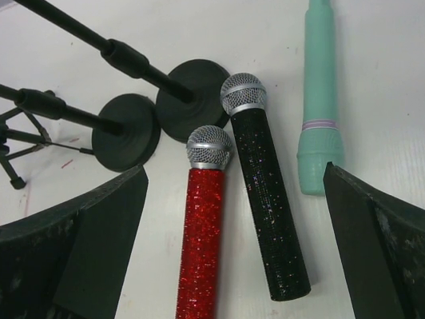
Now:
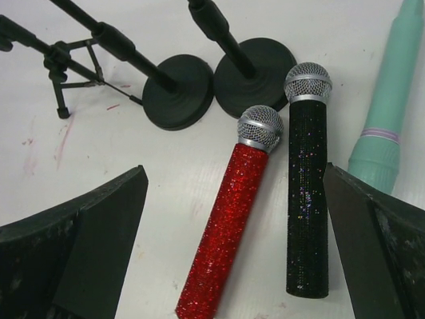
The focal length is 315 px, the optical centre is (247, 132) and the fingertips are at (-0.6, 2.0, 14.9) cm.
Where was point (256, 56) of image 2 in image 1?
[190, 79]
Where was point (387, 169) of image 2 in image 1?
[332, 157]
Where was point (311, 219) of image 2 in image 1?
[275, 223]
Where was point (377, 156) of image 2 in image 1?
[320, 146]
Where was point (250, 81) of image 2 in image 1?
[190, 105]
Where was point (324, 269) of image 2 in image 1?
[301, 268]
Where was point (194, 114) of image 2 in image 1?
[146, 150]
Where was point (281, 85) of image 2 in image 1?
[219, 101]
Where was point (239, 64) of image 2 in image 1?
[173, 92]
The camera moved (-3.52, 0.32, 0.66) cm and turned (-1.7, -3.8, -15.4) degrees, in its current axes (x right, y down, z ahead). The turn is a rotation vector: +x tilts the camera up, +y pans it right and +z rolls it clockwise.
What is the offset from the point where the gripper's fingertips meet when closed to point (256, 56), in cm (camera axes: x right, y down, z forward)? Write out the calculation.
In image 1: (190, 79)
Lens distortion: small
Corrected for the turn = (190, 79) rotated by (1.7, 3.8, 15.4) degrees = (228, 59)
Parallax in x = 228 − 256 = -28 px
Pixels from centre = 228 − 247 = -19 px
Depth = (focal length × move right − pixels from centre × move ahead) ÷ parallax = (315 × (-3.52) − (-19) × 0.66) ÷ (-28) = (-1108.8 − (-12.54)) ÷ (-28) = -1096.26 ÷ (-28) = 39.2 cm
Right of the camera = (x − centre x) × depth ÷ focal length = (256 − 247) × 39.2 ÷ 315 = 1.1 cm
Down from the camera = (y − centre y) × depth ÷ focal length = (56 − 132) × 39.2 ÷ 315 = -9.5 cm
Offset = (right, down, depth) − fingertips = (1.1, -9.5, 39.2) − (-0.6, 2.0, 14.9) = (1.7, -11.5, 24.3) cm
If I closed now, would that point be between the fingertips? no
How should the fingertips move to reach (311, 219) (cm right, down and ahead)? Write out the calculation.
In image 1: (275, 223)
Lens distortion: small
Corrected for the turn = (275, 223) rotated by (1.7, 3.8, 15.4) degrees = (272, 220)
Parallax in x = 272 − 311 = -39 px
Pixels from centre = 272 − 247 = 25 px
Depth = (focal length × move right − pixels from centre × move ahead) ÷ parallax = (315 × (-3.52) − 25 × 0.66) ÷ (-39) = (-1108.8 − 16.5) ÷ (-39) = -1125.3 ÷ (-39) = 28.9 cm
Right of the camera = (x − centre x) × depth ÷ focal length = (311 − 247) × 28.9 ÷ 315 = 5.9 cm
Down from the camera = (y − centre y) × depth ÷ focal length = (219 − 132) × 28.9 ÷ 315 = 8.0 cm
Offset = (right, down, depth) − fingertips = (5.9, 8.0, 28.9) − (-0.6, 2.0, 14.9) = (6.5, 6.0, 14.0) cm
If I closed now, would that point be between the fingertips? no
